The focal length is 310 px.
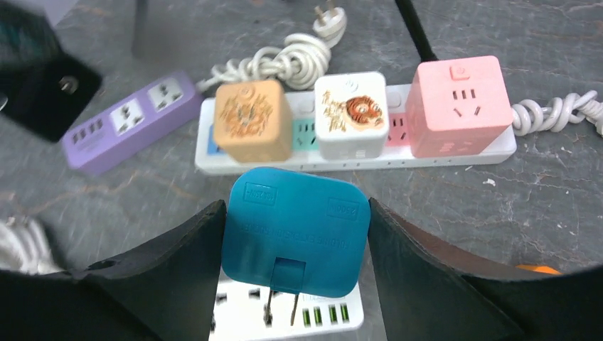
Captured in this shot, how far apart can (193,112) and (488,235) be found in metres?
0.326

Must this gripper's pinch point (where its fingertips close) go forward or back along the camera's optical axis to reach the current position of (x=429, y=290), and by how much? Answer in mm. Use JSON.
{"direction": "back", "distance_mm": 70}

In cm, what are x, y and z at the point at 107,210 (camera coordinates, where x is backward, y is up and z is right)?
(-33.9, -4.3, -21.5)

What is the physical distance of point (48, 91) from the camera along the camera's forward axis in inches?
13.73

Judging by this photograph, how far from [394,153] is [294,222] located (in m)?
0.176

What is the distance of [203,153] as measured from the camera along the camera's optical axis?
30.9 cm

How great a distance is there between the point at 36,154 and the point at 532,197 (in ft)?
1.810

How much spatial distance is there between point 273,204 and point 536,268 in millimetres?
236

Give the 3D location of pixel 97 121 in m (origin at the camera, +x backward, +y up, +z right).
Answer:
(-0.342, 0.057, -0.227)

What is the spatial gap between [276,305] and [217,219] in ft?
0.518

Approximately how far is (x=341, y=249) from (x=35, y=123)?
1.320 ft

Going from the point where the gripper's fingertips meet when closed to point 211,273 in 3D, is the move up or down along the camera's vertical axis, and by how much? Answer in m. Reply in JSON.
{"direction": "down", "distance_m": 0.023}

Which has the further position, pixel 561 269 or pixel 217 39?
pixel 217 39

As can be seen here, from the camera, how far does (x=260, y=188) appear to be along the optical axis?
133mm

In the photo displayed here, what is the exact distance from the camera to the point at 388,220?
0.116m

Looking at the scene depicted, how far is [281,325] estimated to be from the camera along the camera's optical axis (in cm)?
24.9

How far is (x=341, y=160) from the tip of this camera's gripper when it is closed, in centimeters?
14.3

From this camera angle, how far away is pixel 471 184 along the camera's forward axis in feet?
0.953

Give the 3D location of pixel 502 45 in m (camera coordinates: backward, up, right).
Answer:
(-0.330, 0.137, 0.219)

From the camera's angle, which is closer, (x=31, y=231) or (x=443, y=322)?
(x=443, y=322)

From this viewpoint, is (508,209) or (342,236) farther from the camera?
(508,209)

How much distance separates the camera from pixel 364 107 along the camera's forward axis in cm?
23.3

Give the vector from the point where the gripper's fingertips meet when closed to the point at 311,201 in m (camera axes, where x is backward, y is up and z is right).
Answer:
(0.016, 0.004, 0.006)

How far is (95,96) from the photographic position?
39.3 cm

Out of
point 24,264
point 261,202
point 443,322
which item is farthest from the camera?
point 24,264

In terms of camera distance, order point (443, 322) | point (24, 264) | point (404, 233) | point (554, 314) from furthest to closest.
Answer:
point (24, 264), point (404, 233), point (443, 322), point (554, 314)

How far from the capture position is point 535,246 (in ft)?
0.873
